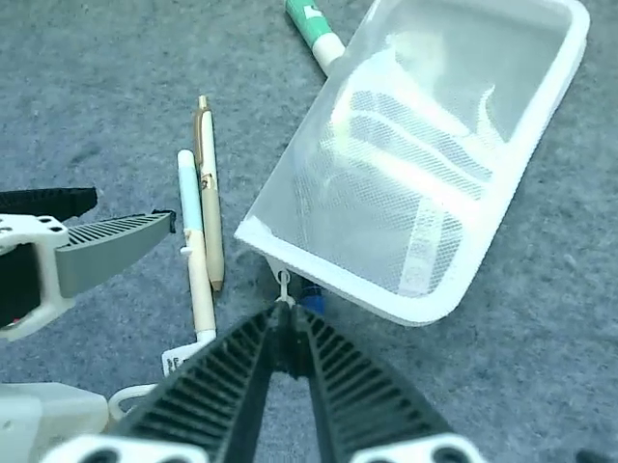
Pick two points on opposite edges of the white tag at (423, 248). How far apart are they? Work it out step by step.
True size ≈ 1.6 cm
Endpoints: (408, 245), (436, 251)
Apparent size = √((436 - 408)² + (251 - 245)²) = 29 px
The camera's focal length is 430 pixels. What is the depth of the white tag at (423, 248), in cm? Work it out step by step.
Depth = focal length · true size / apparent size = 430 · 1.6 / 29 = 23.7 cm
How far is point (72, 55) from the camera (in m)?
0.38
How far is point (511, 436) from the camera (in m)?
0.21
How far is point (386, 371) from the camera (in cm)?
9.7
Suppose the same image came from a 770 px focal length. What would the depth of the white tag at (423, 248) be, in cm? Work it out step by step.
Depth = focal length · true size / apparent size = 770 · 1.6 / 29 = 42.5 cm
